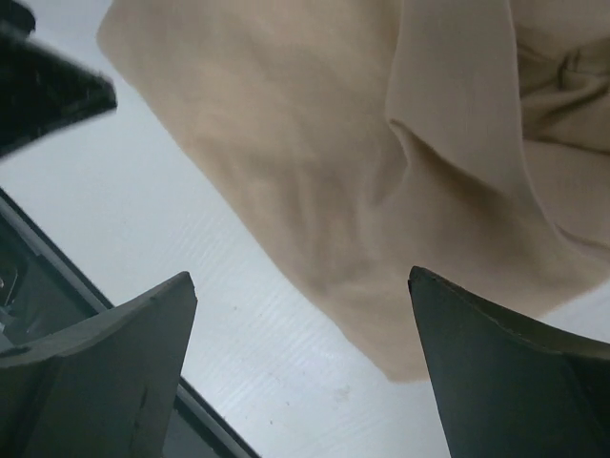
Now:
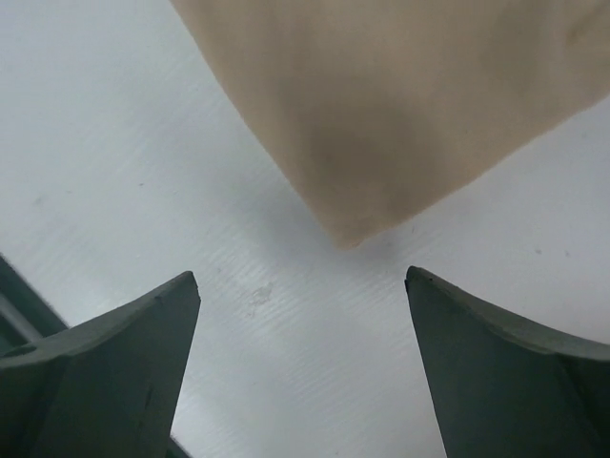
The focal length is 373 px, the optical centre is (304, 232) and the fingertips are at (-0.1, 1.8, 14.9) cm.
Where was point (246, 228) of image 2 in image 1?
[320, 344]
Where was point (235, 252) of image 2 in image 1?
[315, 360]
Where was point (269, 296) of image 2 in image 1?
[347, 396]
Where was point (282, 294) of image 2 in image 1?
[357, 397]
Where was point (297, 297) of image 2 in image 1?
[369, 402]
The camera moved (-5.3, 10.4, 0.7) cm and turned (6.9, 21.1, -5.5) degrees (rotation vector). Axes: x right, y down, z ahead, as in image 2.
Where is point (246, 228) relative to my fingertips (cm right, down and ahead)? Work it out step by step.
In image 1: (320, 344)
Lens distortion: small
With the camera's turn undone = (320, 344) rotated by (-6.9, -21.1, 5.5) degrees = (161, 398)
Disparity in y = 398 - 228 = 170 px
Pixels from centre = 398 - 232 = 166 px
Depth = (focal length * move down - pixels from centre * move ahead) / disparity = (373 * 10.4 - 166 * 0.7) / 170 = (3879.2 - 116.2) / 170 = 3763 / 170 = 22.1 cm
Right of the camera = (x - centre x) * depth / focal length = (246 - 304) * 22.1 / 373 = -3.4 cm
Down from the camera = (y - centre y) * depth / focal length = (228 - 232) * 22.1 / 373 = -0.2 cm
From the fingertips = (right, down, depth) - fingertips = (-3.4, -0.2, 22.1) - (-0.1, 1.8, 14.9) = (-3.3, -2.0, 7.2) cm
Between the fingers? no
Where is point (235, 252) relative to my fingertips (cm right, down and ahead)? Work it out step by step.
In image 1: (315, 360)
Lens distortion: small
With the camera's turn undone = (315, 360) rotated by (-6.9, -21.1, 5.5) degrees = (153, 417)
Disparity in y = 417 - 252 = 165 px
Pixels from centre = 417 - 232 = 185 px
Depth = (focal length * move down - pixels from centre * move ahead) / disparity = (373 * 10.4 - 185 * 0.7) / 165 = (3879.2 - 129.5) / 165 = 3749.7 / 165 = 22.7 cm
Right of the camera = (x - centre x) * depth / focal length = (235 - 304) * 22.7 / 373 = -4.2 cm
Down from the camera = (y - centre y) * depth / focal length = (252 - 232) * 22.7 / 373 = 1.2 cm
From the fingertips = (right, down, depth) - fingertips = (-4.2, 1.2, 22.7) - (-0.1, 1.8, 14.9) = (-4.1, -0.6, 7.8) cm
Between the fingers? no
